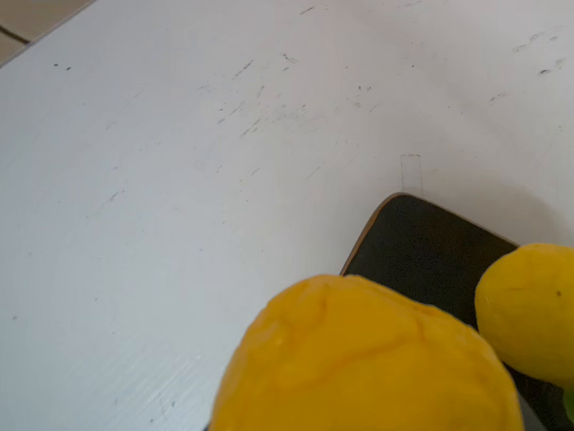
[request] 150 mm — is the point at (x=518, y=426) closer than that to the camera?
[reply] Yes.
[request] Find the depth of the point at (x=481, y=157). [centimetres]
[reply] About 20 cm.
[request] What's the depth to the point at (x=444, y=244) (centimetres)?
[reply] About 18 cm.
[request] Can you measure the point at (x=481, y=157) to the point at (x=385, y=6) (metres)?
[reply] About 0.14 m.
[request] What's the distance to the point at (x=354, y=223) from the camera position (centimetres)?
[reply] About 21 cm.
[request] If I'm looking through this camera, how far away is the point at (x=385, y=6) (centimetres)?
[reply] About 26 cm.
